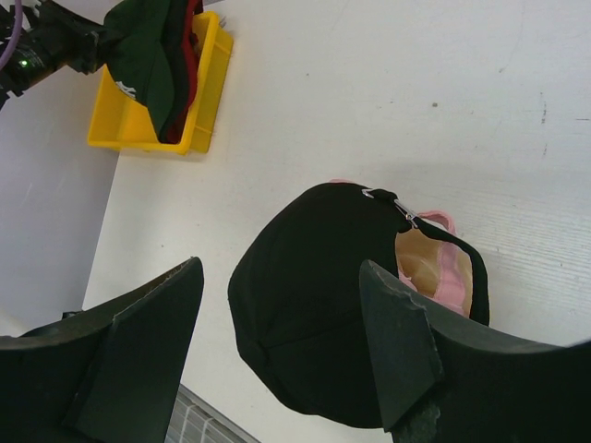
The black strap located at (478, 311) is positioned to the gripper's right.
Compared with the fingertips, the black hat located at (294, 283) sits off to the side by 0.5 cm to the right.
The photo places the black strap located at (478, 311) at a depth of 22.2 cm.
